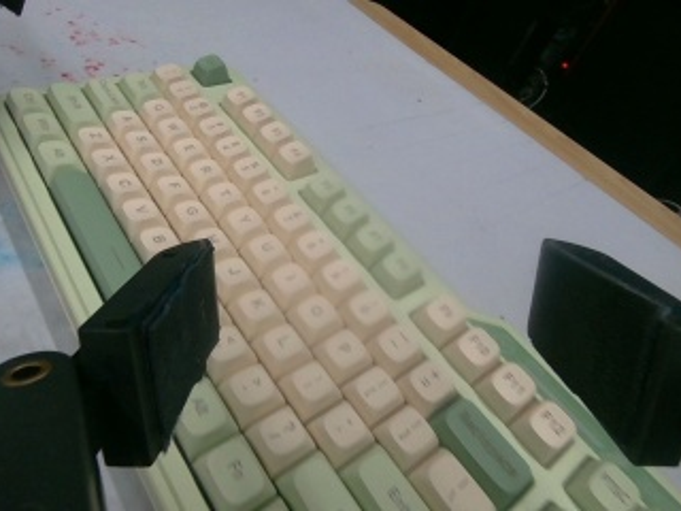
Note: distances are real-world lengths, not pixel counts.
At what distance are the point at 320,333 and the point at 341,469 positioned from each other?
0.050 meters

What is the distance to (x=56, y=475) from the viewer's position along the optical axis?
1.88 inches

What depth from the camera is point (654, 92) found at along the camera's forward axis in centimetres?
147.7

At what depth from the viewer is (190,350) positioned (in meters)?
0.084

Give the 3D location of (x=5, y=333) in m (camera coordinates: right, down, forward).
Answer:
(-0.130, 0.030, 0.178)

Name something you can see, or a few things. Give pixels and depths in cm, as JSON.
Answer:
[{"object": "keyboard", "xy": [239, 233], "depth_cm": 20.4}]

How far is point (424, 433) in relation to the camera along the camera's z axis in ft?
0.526

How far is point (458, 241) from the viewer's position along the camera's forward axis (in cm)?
29.1

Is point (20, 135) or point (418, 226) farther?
point (418, 226)

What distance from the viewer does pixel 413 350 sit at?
0.179m

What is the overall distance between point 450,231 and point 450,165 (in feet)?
0.254

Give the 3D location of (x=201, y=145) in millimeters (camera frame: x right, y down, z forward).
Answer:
(-71, -56, 236)

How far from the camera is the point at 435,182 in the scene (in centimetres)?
33.0

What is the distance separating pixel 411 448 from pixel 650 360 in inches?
4.01

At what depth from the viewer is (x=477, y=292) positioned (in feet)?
0.863

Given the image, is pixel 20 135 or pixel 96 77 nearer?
pixel 20 135

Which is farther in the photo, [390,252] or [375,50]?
[375,50]

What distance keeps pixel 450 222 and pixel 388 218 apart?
4.4 cm
